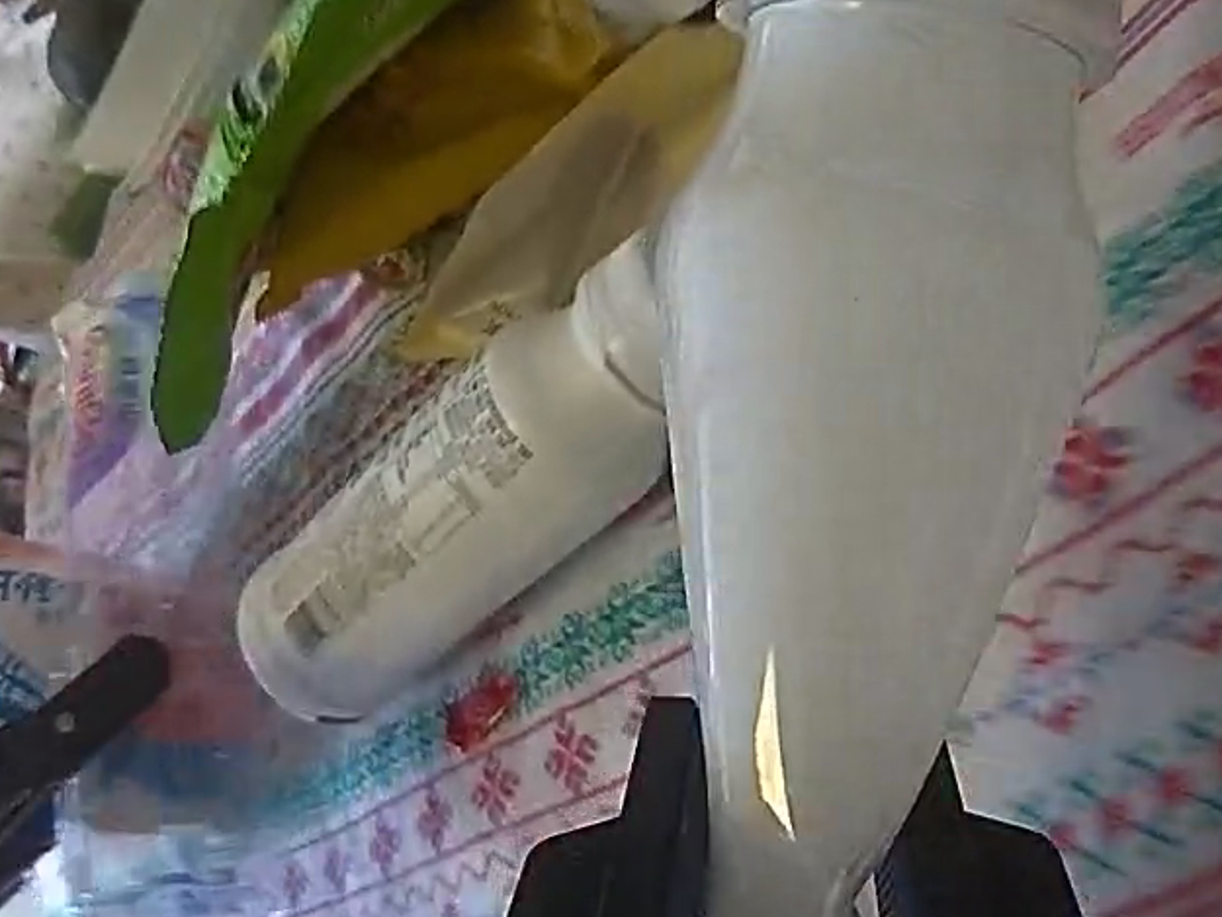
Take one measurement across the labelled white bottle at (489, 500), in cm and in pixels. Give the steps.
Real span ~ 4.5 cm
Edge pixels: (417, 414), (549, 573)
Span in pixels = sqrt((549 - 417)**2 + (573 - 414)**2) = 207 px
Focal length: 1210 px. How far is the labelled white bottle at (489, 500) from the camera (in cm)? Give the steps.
Distance = focal length * real span / span in pixels = 1210 * 4.5 / 207 = 26.3 cm
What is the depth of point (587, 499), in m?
0.247
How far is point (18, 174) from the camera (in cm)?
68.4
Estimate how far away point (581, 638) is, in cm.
27.3
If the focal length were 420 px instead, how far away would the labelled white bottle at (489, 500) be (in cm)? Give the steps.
Distance = focal length * real span / span in pixels = 420 * 4.5 / 207 = 9.1 cm
